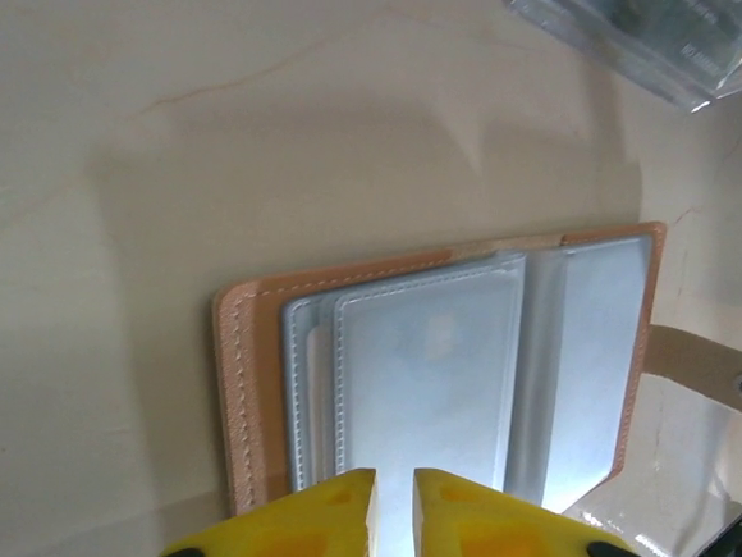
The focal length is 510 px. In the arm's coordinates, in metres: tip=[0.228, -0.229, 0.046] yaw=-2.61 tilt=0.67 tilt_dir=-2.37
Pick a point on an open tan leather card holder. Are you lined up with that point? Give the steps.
Open tan leather card holder: at (425, 371)
Spot straight below the gripper: (338, 447)
Error right in the image ≈ 0.024 m
Error up in the image ≈ 0.011 m
Image right, in the arm's axes = (cos(yaw), sin(yaw)) = (cos(-2.61), sin(-2.61)) = (-0.862, -0.507)
Image up, in the arm's axes = (-sin(yaw), cos(yaw)) = (0.507, -0.862)
Move = error right × image right + error up × image up = 0.024 × (-0.862, -0.507) + 0.011 × (0.507, -0.862) = (-0.015, -0.022) m
Goal = tip + move = (0.228, -0.229) + (-0.015, -0.022) = (0.213, -0.251) m
Distance to move = √((-0.015)² + (-0.022)²) = 0.027 m
Lined up (within 0.02 m)? 0.027 ≥ 0.02, so no
